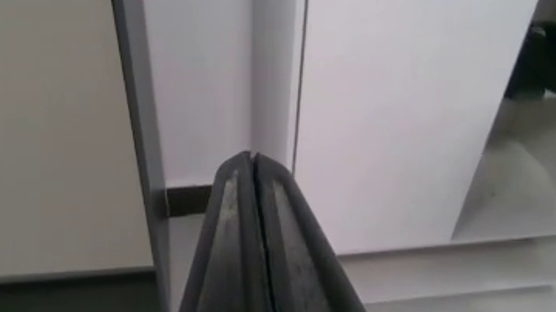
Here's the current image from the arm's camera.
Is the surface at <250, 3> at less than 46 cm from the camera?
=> nope
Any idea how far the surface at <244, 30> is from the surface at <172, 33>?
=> approximately 10.6 cm
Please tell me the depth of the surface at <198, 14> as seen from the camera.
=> approximately 72.5 cm
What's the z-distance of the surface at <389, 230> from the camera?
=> approximately 67.9 cm
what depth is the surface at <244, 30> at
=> approximately 75.2 cm
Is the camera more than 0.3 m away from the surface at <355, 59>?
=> yep
